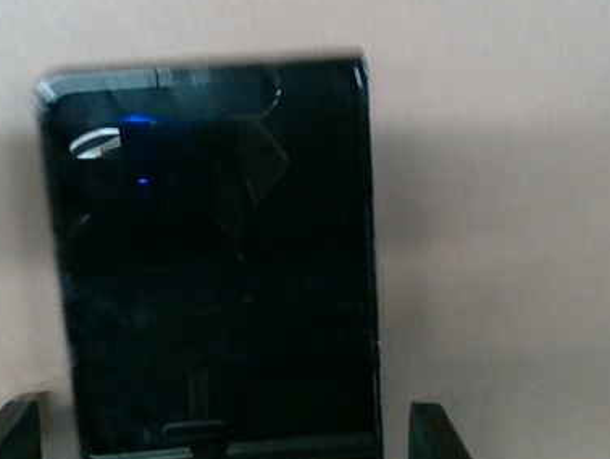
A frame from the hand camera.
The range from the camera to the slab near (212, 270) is 0.145 m.
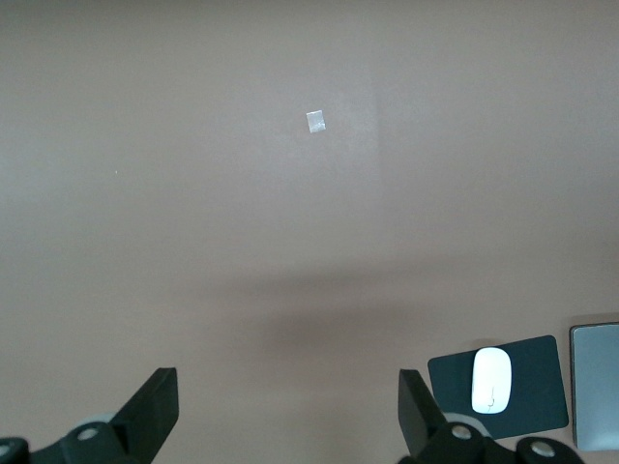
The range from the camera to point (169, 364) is 0.637 m.
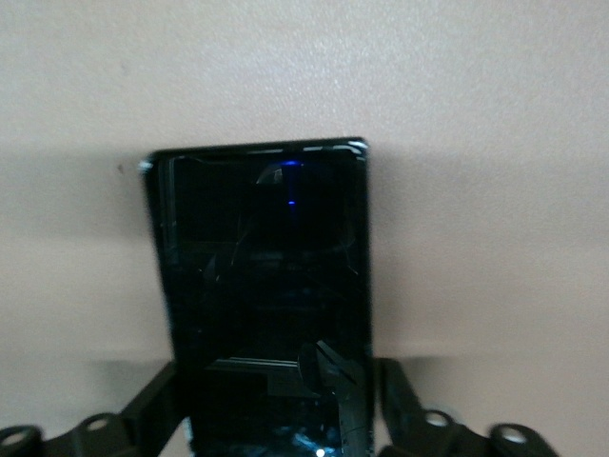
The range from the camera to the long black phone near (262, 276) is 0.123 m.
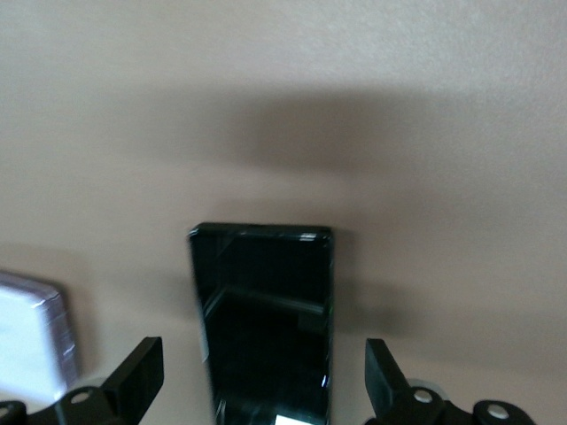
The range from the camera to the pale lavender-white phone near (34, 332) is 0.209 m.
